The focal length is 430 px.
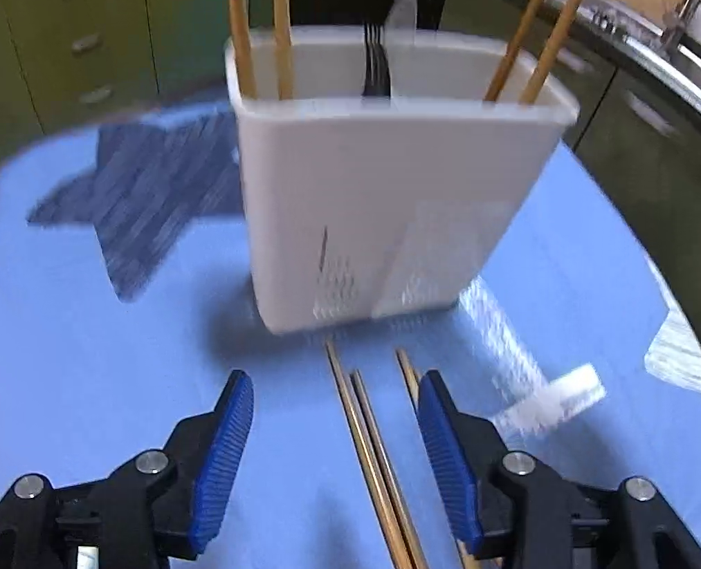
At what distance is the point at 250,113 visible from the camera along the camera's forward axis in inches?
4.95

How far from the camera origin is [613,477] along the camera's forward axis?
0.228 meters

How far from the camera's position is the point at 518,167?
0.176 meters

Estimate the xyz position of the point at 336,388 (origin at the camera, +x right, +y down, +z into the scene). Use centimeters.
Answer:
(-0.8, 6.1, 24.5)

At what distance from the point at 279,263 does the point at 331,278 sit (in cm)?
3.4

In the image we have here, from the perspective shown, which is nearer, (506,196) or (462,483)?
(462,483)

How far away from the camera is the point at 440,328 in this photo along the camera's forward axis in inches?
10.93

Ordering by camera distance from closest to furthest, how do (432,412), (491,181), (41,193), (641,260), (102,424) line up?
(432,412)
(491,181)
(102,424)
(41,193)
(641,260)

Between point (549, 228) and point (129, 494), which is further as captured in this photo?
point (549, 228)

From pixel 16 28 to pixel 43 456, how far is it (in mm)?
1406

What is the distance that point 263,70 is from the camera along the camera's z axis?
163mm

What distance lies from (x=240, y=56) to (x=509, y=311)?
241mm

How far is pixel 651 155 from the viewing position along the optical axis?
0.597 meters

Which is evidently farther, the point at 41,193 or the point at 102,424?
the point at 41,193

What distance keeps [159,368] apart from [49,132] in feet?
5.017

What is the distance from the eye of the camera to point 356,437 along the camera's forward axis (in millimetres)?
230

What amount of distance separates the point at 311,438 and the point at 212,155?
249 mm

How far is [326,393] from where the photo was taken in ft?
0.797

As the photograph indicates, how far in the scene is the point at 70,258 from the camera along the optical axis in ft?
0.880

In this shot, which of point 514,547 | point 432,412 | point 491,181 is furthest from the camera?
point 491,181

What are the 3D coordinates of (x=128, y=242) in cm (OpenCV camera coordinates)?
(-16.3, -3.1, 28.3)

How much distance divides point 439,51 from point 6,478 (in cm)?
34.3

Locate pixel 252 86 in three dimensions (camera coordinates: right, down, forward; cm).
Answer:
(-3.9, -8.1, 15.7)
